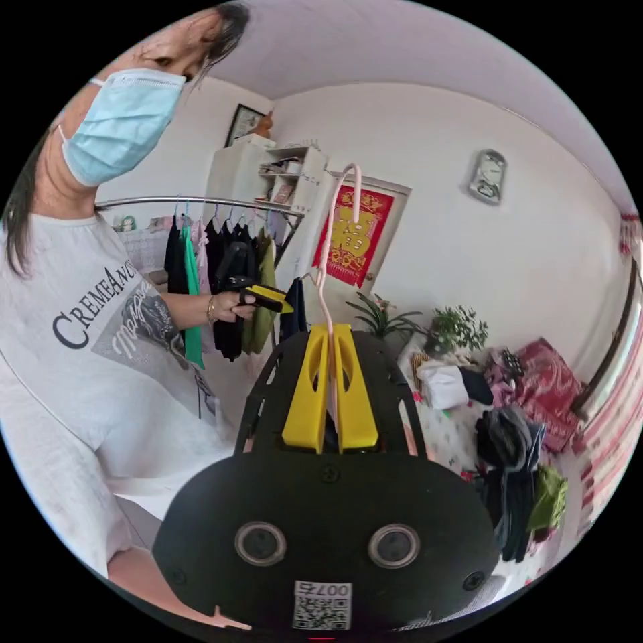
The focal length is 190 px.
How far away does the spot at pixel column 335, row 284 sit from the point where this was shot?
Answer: ~227.0 centimetres.
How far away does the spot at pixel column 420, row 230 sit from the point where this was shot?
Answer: ~146.4 centimetres.
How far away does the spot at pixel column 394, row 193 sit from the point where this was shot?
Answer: ~156.3 centimetres.
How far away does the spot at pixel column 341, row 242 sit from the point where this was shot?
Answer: ~203.3 centimetres.
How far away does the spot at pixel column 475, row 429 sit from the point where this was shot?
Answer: ~78.2 centimetres.
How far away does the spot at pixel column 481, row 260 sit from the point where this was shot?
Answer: ~124.1 centimetres.
